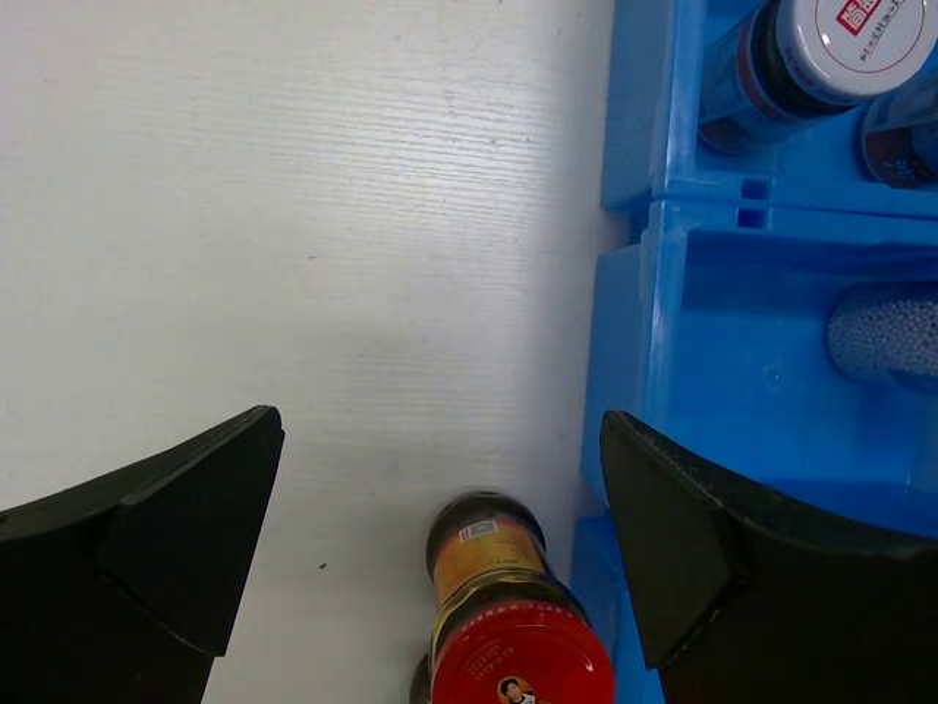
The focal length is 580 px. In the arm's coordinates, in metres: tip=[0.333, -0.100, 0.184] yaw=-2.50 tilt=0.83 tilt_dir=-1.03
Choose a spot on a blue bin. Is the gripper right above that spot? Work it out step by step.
Blue bin: at (655, 157)
Where the gripper would land: (417, 368)
Gap right in the picture ≈ 0.086 m
Gap up in the picture ≈ 0.088 m
Picture right, in the arm's axes = (cos(yaw), sin(yaw)) = (cos(-2.50), sin(-2.50)) = (-0.801, -0.598)
Picture up, in the arm's axes = (-sin(yaw), cos(yaw)) = (0.598, -0.801)
Move = gap right * picture right + gap up * picture up = 0.086 * (-0.801, -0.598) + 0.088 * (0.598, -0.801) = (-0.016, -0.122) m
Goal = tip + move = (0.333, -0.100) + (-0.016, -0.122) = (0.317, -0.222) m
Length of the move = sqrt((-0.016)^2 + (-0.122)^2) = 0.123 m
Lined up (within 0.02 m)? 0.123 >= 0.02, so no
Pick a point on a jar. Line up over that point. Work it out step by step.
Jar: at (799, 62)
Where the gripper would land: (417, 368)
Gap right in the picture ≈ 0.147 m
Gap up in the picture ≈ 0.128 m
Picture right, in the arm's axes = (cos(yaw), sin(yaw)) = (cos(-2.50), sin(-2.50)) = (-0.801, -0.598)
Picture up, in the arm's axes = (-sin(yaw), cos(yaw)) = (0.598, -0.801)
Move = gap right * picture right + gap up * picture up = 0.147 * (-0.801, -0.598) + 0.128 * (0.598, -0.801) = (-0.041, -0.190) m
Goal = tip + move = (0.333, -0.100) + (-0.041, -0.190) = (0.292, -0.290) m
Length of the move = sqrt((-0.041)^2 + (-0.190)^2) = 0.194 m
Lined up already (within 0.02 m)? 0.194 >= 0.02, so no
